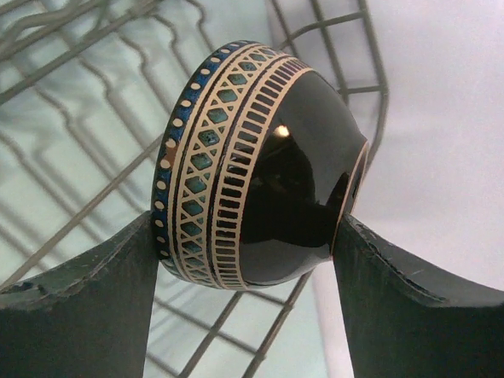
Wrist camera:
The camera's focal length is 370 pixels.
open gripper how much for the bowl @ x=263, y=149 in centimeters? 7.2
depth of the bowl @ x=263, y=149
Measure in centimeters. 11.3
